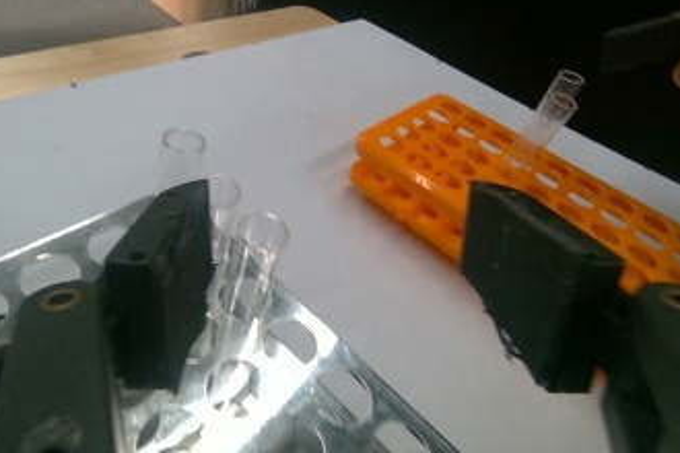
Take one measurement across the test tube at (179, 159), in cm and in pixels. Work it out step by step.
Physical size ≈ 1.3 cm
Edges: (162, 158), (201, 162)
Size in the image = √((201 - 162)² + (162 - 158)²) = 39 px
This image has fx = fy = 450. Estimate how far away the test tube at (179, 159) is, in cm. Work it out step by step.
Depth = focal length · physical size / size in the image = 450 · 1.3 / 39 = 15.0 cm
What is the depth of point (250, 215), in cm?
29.1
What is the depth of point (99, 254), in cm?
15.8
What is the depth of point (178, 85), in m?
0.39
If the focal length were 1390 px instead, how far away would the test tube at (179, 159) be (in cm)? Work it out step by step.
Depth = focal length · physical size / size in the image = 1390 · 1.3 / 39 = 46.3 cm
